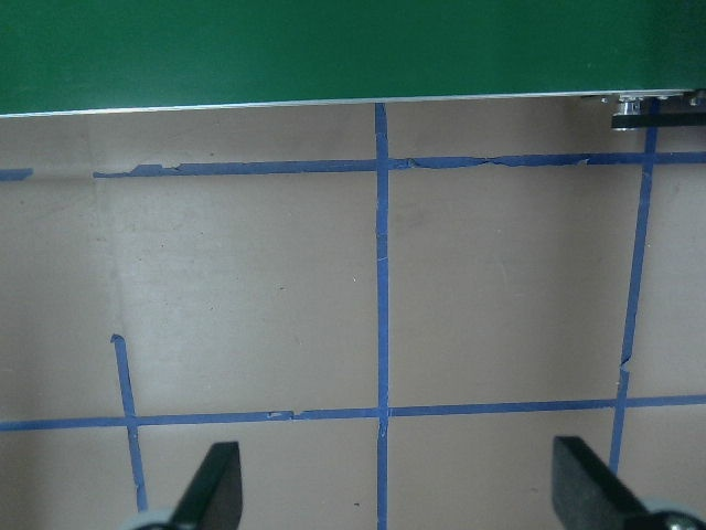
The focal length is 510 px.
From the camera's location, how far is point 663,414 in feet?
1.690

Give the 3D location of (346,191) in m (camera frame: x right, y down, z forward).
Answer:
(-0.007, -0.065, 0.453)

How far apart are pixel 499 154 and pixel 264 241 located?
221 millimetres

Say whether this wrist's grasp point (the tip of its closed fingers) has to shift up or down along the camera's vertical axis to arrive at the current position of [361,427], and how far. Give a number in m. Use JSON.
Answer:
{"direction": "down", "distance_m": 0.103}

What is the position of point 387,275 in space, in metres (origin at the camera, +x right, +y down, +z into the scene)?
(0.030, 0.010, 0.472)

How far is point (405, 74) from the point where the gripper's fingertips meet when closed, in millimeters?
279

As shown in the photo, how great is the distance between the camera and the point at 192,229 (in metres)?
0.456

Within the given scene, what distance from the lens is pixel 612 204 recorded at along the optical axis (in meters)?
0.463

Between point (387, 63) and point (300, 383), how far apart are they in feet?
0.980

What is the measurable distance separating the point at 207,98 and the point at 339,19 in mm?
107

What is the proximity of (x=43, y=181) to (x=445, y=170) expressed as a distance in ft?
1.144

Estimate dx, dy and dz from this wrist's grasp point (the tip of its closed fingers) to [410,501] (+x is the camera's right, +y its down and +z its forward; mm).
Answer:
(46, 187, 369)

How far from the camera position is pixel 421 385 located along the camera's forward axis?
1.637 feet

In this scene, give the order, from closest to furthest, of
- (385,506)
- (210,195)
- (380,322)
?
1. (210,195)
2. (380,322)
3. (385,506)

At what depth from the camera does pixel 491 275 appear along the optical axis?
475 mm

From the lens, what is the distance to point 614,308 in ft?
1.597

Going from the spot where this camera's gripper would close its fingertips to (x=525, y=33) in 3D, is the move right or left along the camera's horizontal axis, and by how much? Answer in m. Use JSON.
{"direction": "right", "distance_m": 0.108}

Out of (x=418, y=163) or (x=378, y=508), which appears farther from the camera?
(x=378, y=508)

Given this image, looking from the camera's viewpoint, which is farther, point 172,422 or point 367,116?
point 172,422

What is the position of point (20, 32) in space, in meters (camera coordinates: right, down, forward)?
(-0.232, -0.161, 0.353)

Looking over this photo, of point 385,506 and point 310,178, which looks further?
point 385,506

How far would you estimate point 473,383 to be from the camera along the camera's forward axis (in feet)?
1.642

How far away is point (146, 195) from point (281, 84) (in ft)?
0.560

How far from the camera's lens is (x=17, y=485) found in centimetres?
51.1

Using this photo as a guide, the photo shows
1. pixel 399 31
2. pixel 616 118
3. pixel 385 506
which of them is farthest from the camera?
pixel 385 506

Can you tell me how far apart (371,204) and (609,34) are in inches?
8.65

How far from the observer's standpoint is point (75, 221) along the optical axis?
1.480 ft
